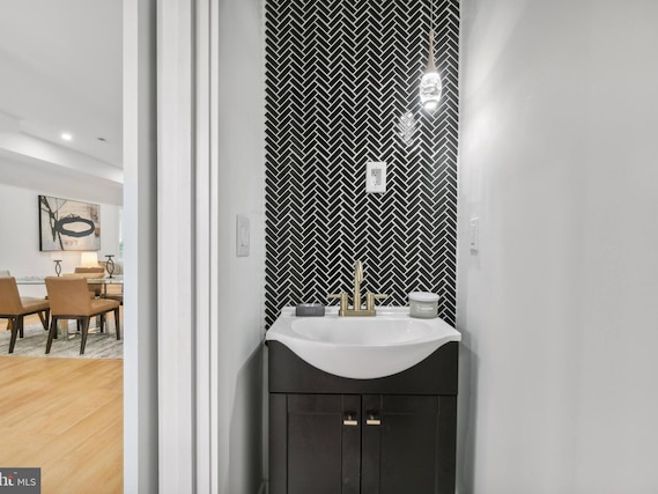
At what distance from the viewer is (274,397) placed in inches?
51.0

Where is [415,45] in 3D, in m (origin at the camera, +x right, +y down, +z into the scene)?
(0.40, -0.94, 1.64)

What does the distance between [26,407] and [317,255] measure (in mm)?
2441

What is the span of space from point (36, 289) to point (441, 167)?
7006 millimetres

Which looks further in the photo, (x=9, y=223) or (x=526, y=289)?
(x=9, y=223)

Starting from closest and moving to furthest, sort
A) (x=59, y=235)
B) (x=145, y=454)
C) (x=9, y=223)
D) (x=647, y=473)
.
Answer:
(x=647, y=473)
(x=145, y=454)
(x=9, y=223)
(x=59, y=235)

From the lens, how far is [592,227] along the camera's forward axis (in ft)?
2.56

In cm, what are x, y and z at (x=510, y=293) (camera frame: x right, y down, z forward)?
(60, 15, 116)

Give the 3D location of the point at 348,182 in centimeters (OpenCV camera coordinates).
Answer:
(9, -31, 166)

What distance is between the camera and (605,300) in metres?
0.74

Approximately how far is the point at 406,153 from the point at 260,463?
1.58m

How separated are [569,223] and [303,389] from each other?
1.00 metres

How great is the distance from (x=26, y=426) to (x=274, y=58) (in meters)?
2.64

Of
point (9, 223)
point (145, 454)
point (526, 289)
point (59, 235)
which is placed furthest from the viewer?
point (59, 235)

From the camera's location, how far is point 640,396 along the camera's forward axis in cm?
65

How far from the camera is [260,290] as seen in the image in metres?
1.61

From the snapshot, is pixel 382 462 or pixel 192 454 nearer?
pixel 192 454

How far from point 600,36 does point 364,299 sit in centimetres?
121

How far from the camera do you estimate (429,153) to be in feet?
5.40

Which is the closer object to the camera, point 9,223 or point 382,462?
point 382,462

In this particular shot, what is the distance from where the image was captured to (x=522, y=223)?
3.55 ft

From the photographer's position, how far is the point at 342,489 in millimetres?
1280

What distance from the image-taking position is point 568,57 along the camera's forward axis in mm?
868
